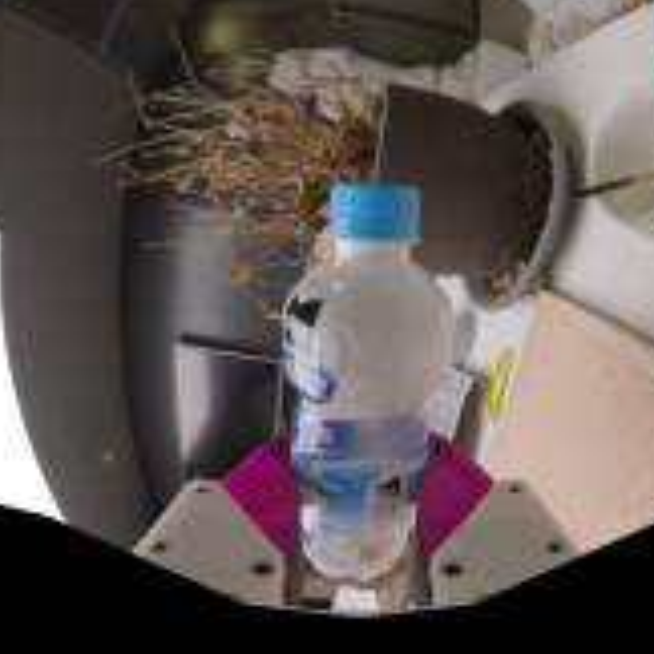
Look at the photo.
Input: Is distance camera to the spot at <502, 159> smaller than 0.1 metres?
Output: no
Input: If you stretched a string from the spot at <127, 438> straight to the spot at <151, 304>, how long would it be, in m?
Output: 1.37
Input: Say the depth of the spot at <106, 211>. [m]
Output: 2.17
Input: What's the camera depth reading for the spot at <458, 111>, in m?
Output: 0.29
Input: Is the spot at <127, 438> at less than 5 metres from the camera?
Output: yes
